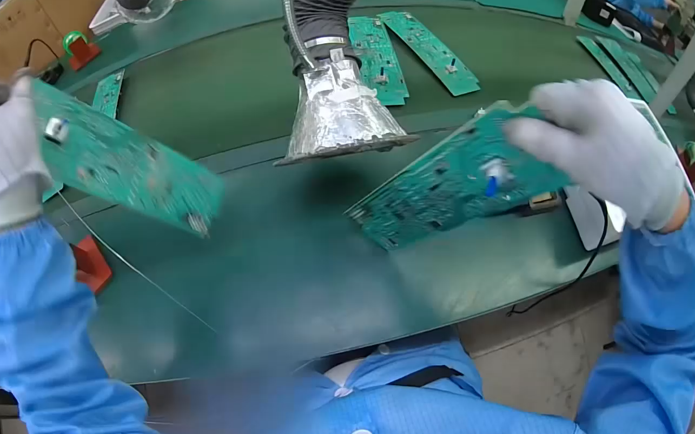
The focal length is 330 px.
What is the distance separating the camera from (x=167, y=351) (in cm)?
46.2

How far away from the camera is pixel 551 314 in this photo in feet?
4.051

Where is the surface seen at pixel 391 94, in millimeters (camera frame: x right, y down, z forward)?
(85, -223, 574)

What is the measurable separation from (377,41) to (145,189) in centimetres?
56.2

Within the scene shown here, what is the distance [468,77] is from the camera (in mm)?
615

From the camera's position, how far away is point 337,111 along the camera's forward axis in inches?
13.37

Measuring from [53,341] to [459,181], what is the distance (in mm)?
363

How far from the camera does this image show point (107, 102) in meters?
0.575

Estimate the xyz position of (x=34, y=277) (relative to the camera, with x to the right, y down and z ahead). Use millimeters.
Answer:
(-221, 34, 157)

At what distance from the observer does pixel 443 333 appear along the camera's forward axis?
0.560m

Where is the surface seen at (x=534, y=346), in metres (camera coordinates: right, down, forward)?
(0.783, 0.483, 1.124)

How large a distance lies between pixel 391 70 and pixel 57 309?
0.637 m

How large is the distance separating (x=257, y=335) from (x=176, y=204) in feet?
0.735

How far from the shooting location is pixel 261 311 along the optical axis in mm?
450

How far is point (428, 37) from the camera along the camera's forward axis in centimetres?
67.2

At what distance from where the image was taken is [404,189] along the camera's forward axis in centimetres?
33.7
